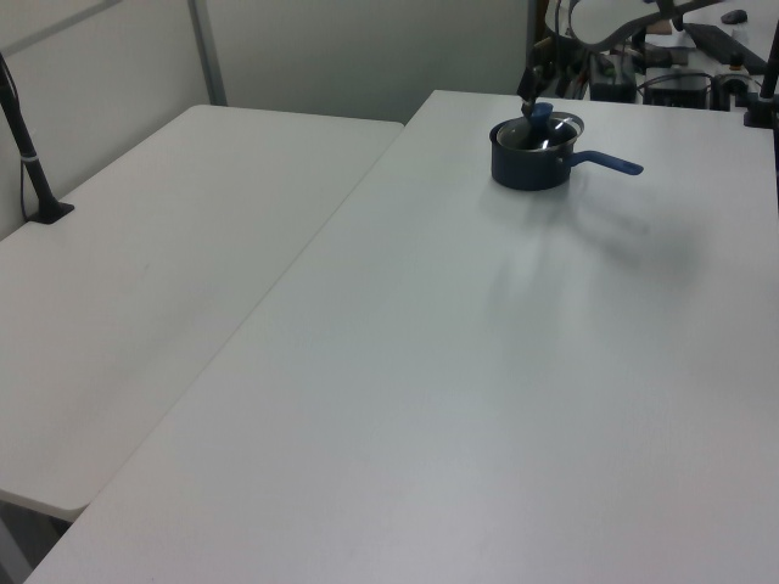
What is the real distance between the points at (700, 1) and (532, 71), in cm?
34.3
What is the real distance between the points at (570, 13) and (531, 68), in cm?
18.6
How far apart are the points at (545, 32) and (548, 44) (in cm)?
2.0
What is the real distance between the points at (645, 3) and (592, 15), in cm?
7.7
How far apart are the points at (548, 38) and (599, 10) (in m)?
0.203
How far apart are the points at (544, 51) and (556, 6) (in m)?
0.090
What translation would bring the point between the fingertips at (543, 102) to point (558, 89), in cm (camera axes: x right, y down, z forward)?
3.0, -2.9, 1.3
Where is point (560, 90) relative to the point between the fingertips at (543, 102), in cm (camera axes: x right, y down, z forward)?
3.4, -2.5, 1.0
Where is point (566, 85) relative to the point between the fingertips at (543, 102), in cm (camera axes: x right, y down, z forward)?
4.1, -3.0, -0.7
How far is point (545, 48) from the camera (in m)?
1.270
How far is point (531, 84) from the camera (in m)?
1.290
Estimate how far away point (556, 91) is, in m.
1.407
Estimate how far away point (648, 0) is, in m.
1.012
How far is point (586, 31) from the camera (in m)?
1.083
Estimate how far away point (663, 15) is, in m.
1.013
